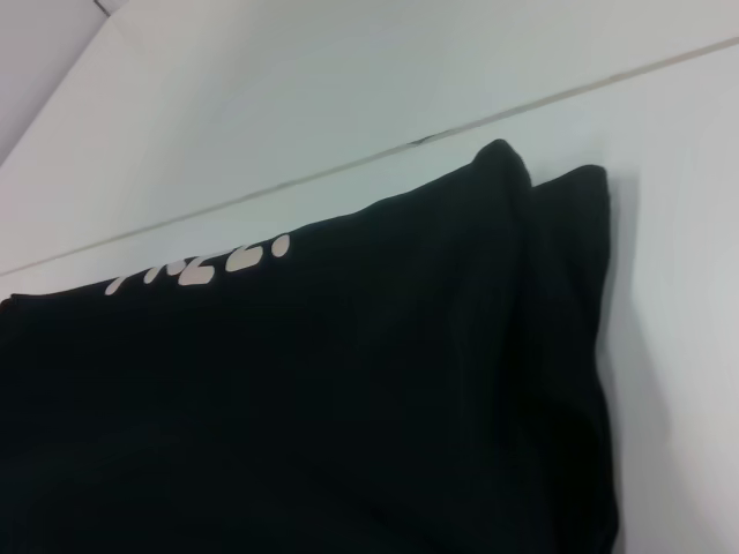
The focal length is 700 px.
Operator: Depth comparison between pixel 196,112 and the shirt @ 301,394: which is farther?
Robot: pixel 196,112
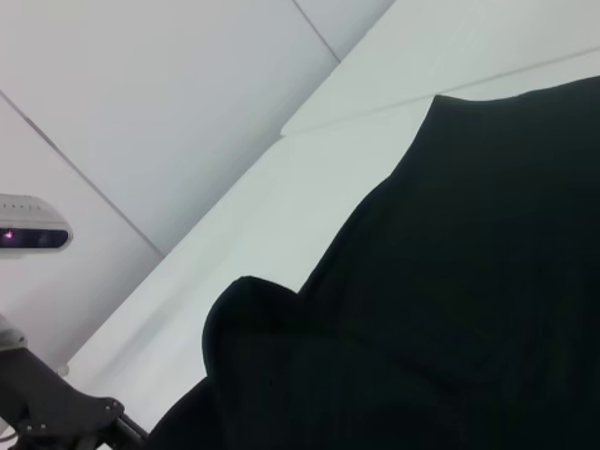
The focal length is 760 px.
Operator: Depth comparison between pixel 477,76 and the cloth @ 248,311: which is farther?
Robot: pixel 477,76
